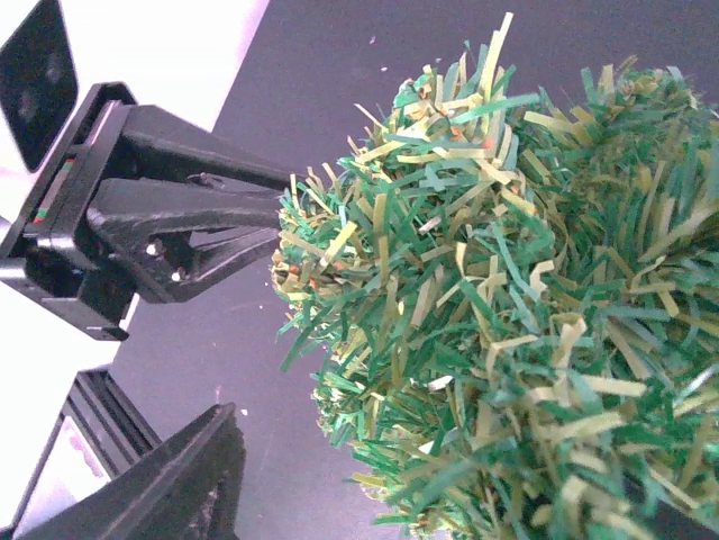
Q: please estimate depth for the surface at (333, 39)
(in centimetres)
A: That's 48.7 centimetres.
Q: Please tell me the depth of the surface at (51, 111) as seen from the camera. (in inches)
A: It's 6.0 inches away.
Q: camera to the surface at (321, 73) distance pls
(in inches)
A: I'd estimate 19.2 inches.
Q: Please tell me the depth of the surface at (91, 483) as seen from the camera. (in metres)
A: Around 0.589 metres.
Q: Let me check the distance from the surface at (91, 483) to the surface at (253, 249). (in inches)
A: Approximately 23.2 inches.
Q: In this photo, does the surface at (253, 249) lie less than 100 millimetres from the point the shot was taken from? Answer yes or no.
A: no
